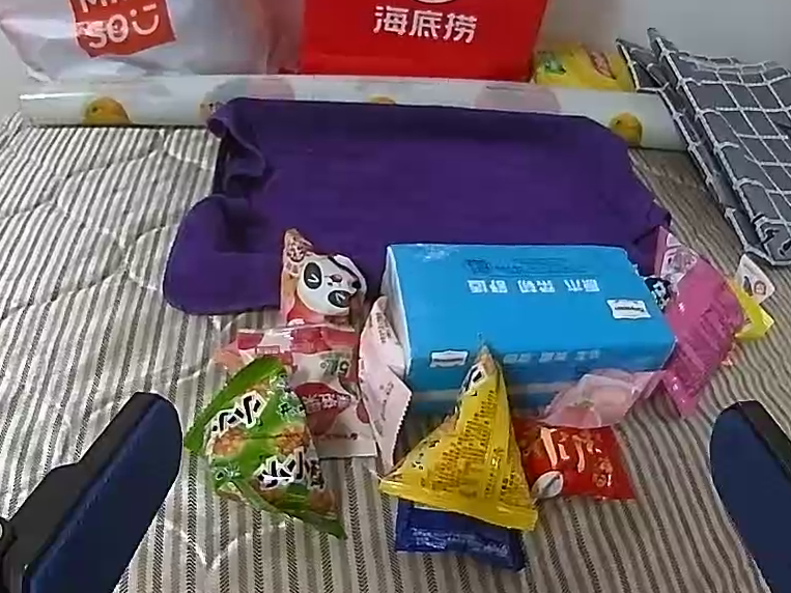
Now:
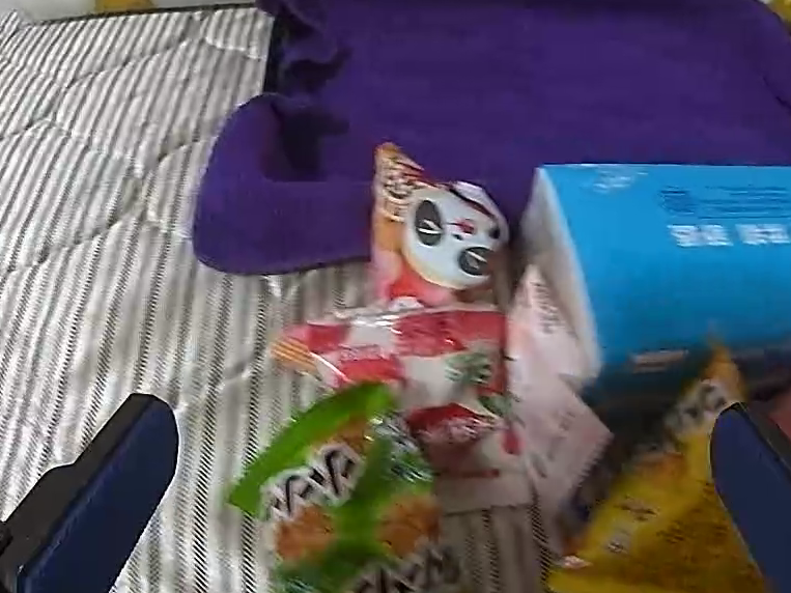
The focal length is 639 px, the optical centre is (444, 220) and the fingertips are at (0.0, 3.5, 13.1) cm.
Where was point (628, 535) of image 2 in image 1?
[424, 455]
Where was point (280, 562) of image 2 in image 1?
[214, 457]
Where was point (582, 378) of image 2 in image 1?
[401, 367]
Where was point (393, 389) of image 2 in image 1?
[287, 371]
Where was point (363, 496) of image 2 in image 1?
[264, 422]
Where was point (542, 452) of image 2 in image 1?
[379, 415]
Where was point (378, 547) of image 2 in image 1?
[272, 449]
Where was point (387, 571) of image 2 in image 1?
[276, 463]
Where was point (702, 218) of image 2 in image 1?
[492, 276]
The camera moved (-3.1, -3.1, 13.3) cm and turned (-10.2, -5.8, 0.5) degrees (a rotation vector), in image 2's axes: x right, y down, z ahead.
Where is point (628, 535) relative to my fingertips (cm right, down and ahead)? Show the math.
Same point in image 1: (424, 455)
Lens distortion: too large to triangulate
Depth by eye: about 15.7 cm
Right of the camera: about 5.1 cm
Down from the camera: about 8.8 cm
Offset = (right, down, depth) - fingertips = (5.1, 8.8, 15.7) - (0.0, 3.5, 13.1) = (5.1, 5.3, 2.6) cm
Between the fingers? no
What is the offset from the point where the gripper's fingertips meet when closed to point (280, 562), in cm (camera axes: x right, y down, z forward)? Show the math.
Same point in image 1: (214, 457)
Lens distortion: significant, but it mostly cancels in the depth
Without the rotation = (214, 457) rotated by (10.2, 5.8, -0.5) degrees = (295, 331)
Shift in y = 331 - 562 = -231 px
Pixels from centre = 331 - 220 = 111 px
Depth = (focal length * move down - pixels from centre * move ahead) / shift = (639 * (-3.1) - 111 * 13.3) / (-231) = (-1980.9 - 1476.3) / (-231) = -3457.2 / (-231) = 15.0 cm
Right of the camera: about -4.4 cm
Down from the camera: about 9.2 cm
Offset = (right, down, depth) - fingertips = (-4.4, 9.2, 15.0) - (0.0, 3.5, 13.1) = (-4.4, 5.7, 1.9) cm
Between the fingers? no
